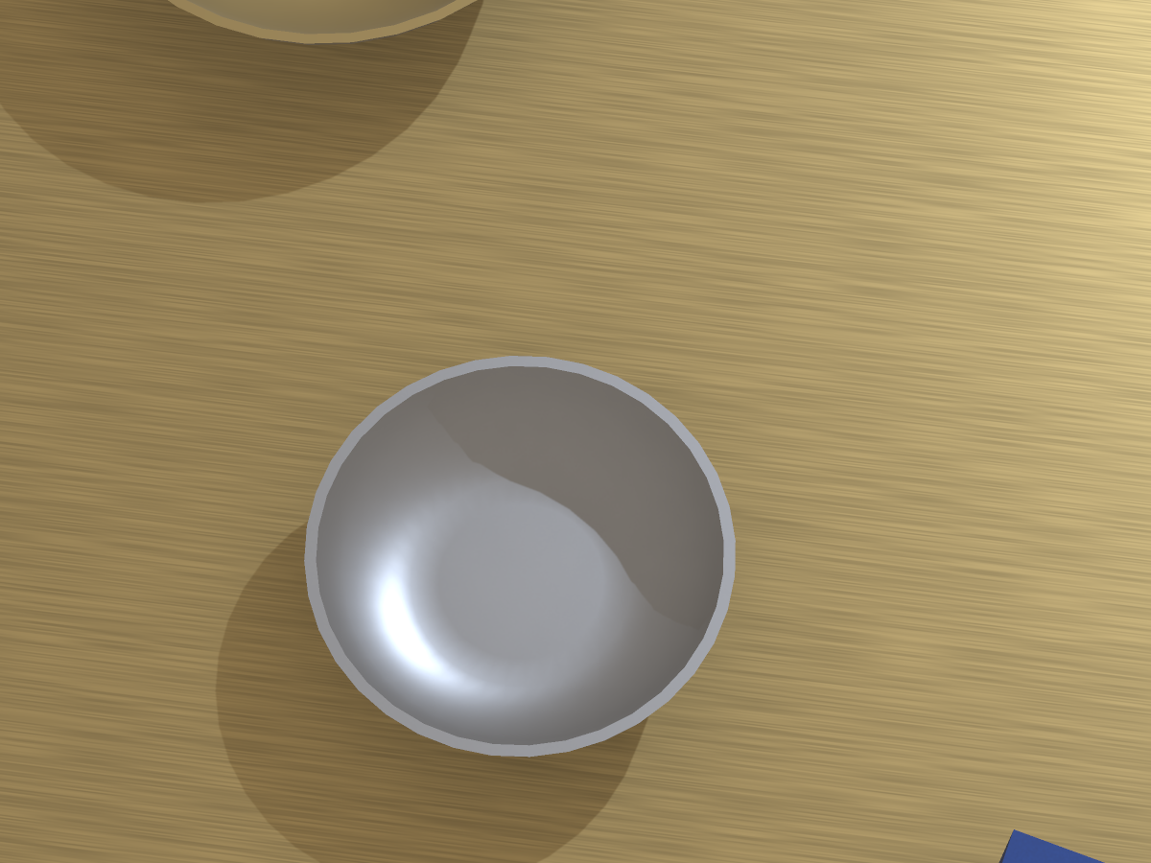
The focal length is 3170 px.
Prompt: How far off is the bowl seen at column 520, row 556 from whoever took this picture?
A. 182 cm B. 38 cm C. 83 cm D. 17 cm
Response: C

Prompt: Tell me the distance from the viewpoint to the point at column 708, row 618.
A. 166 cm B. 80 cm
Response: B

Prompt: What's the camera depth reading for the point at column 811, row 824?
A. 81 cm B. 382 cm C. 37 cm D. 176 cm
Response: A

Prompt: At what distance from the camera does the point at column 840, row 79 appear?
A. 143 cm B. 90 cm
Response: B

